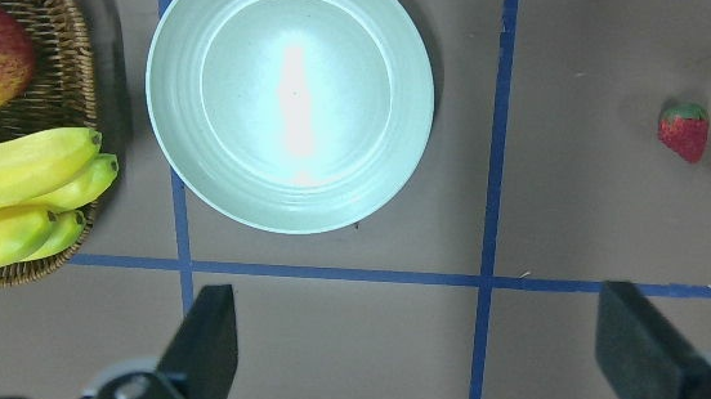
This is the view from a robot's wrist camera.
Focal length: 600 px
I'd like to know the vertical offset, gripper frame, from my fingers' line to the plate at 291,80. Approximately 0.031 m up.
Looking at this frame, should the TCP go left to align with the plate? yes
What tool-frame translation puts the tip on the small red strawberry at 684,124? To get to the small red strawberry at 684,124: 0.186 m to the right, 0.006 m up and 0.244 m forward.
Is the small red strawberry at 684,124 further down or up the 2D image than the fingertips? The small red strawberry at 684,124 is further up in the 2D image.
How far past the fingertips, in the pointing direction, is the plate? Around 0.275 m forward.
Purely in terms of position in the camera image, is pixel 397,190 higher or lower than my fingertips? In the camera image, pixel 397,190 appears higher than the fingertips.
